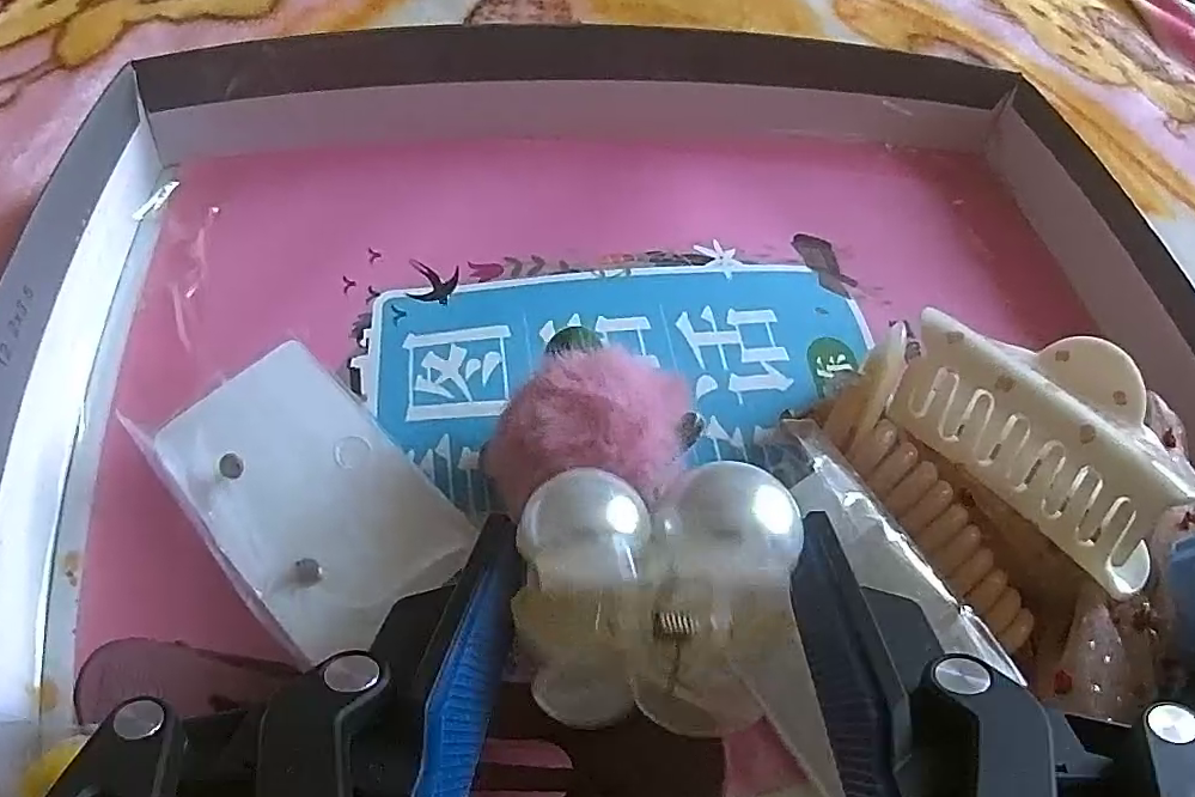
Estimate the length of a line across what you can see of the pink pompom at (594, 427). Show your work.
True size ≈ 3.3 cm
Endpoints: (492, 437), (684, 419)
Size in the image = √((684 − 492)² + (437 − 419)²) = 193 px
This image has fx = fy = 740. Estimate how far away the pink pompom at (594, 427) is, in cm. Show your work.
Depth = focal length × true size / size in the image = 740 × 3.3 / 193 = 12.7 cm
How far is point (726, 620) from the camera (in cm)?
10.1
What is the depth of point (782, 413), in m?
0.16
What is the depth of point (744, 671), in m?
0.10
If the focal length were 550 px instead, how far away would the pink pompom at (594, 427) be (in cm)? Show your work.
Depth = focal length × true size / size in the image = 550 × 3.3 / 193 = 9.4 cm
